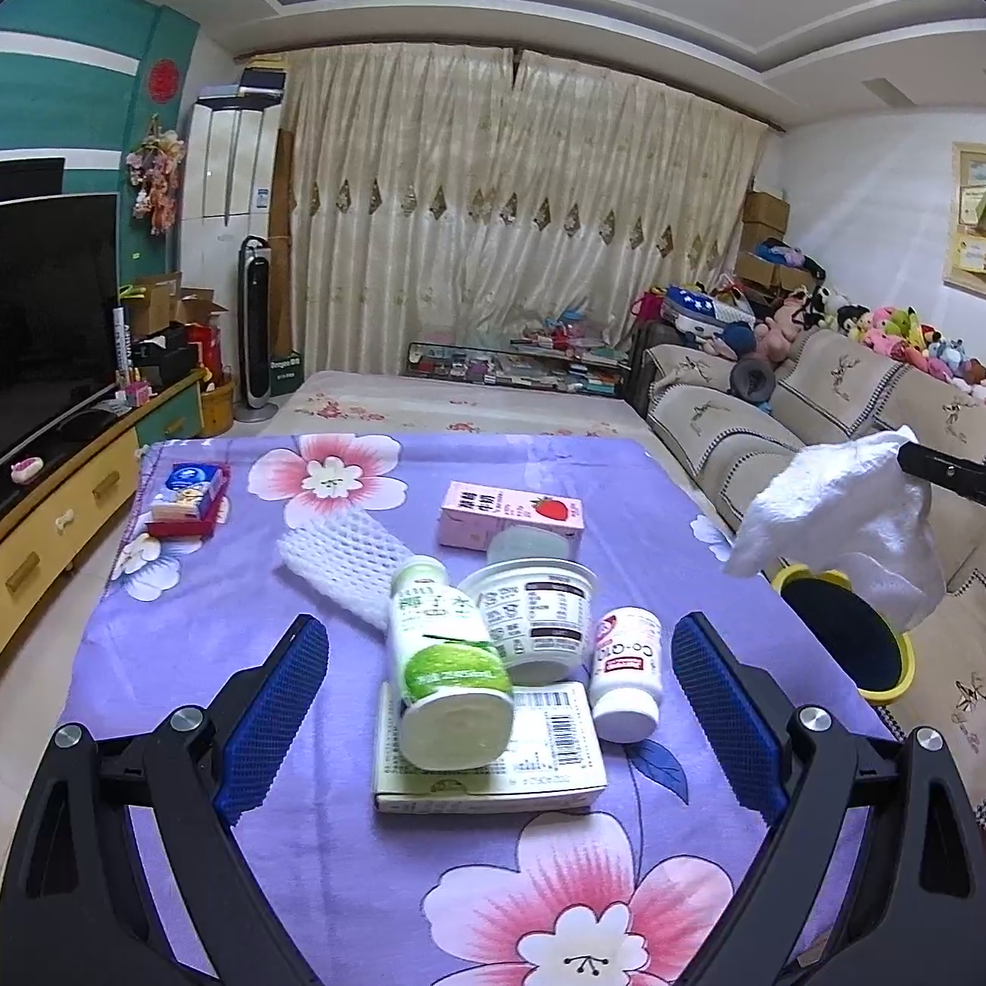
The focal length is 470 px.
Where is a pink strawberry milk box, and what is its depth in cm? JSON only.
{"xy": [475, 513], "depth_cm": 39.4}
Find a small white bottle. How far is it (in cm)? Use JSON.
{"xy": [627, 668], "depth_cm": 25.9}
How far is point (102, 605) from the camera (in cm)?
26.9
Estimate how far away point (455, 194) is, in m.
2.384
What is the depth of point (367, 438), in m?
0.512
